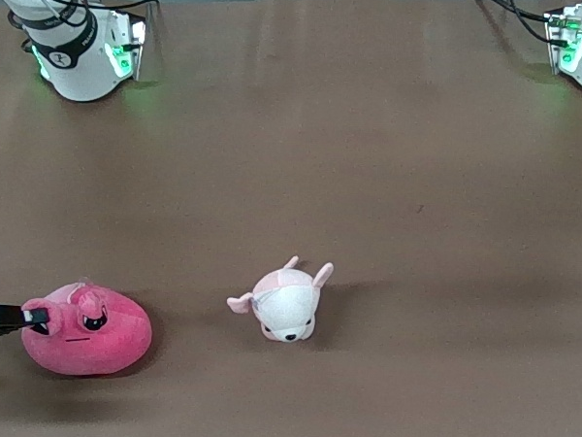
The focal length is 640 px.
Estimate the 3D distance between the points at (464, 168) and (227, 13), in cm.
61.3
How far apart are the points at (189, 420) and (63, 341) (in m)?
0.239
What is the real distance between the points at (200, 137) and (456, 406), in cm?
70.7
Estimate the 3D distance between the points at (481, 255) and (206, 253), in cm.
50.1
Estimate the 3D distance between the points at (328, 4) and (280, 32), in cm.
12.4
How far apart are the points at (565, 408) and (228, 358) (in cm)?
57.1
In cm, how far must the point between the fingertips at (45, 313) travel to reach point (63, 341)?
5.6
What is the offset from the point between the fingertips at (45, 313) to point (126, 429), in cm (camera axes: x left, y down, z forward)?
-7.4, 19.7, 13.1
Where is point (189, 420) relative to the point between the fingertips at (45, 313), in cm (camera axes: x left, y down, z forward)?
-17.8, 18.3, 13.3
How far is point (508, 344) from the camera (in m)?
1.101
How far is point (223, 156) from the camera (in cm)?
124.0
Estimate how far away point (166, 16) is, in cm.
135.9
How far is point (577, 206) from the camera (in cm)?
119.2
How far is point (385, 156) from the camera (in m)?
1.233
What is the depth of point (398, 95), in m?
1.279
